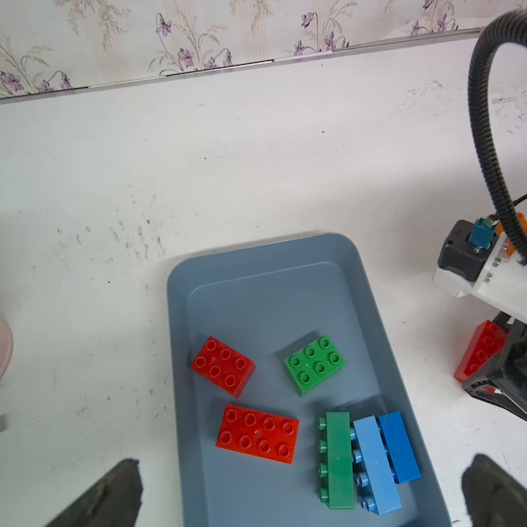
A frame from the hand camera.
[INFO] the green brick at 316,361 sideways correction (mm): right by 9
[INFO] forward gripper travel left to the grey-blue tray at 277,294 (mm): 242
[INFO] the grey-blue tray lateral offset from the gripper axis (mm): left by 30
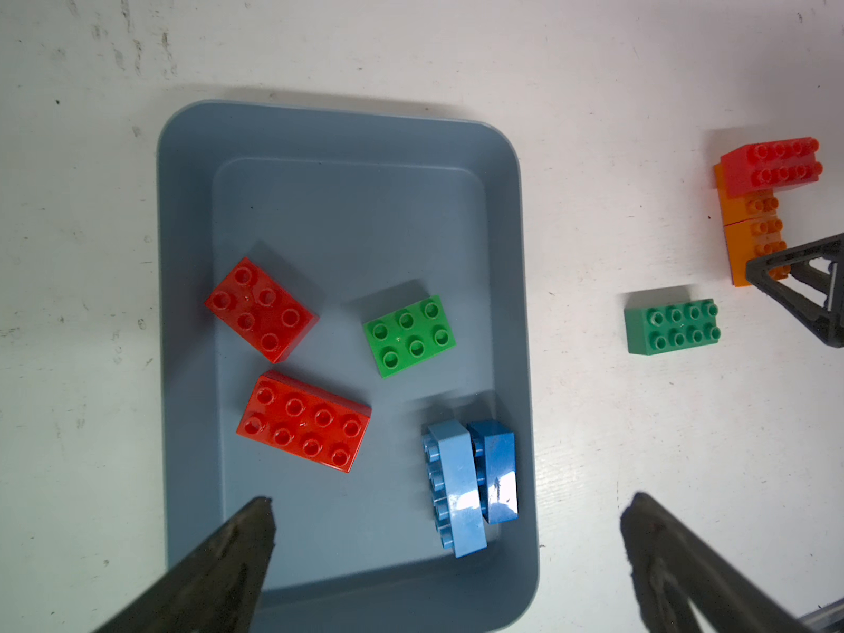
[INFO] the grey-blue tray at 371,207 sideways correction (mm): left by 52
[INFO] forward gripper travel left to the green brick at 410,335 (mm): 118
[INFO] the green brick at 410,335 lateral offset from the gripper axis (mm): left by 24
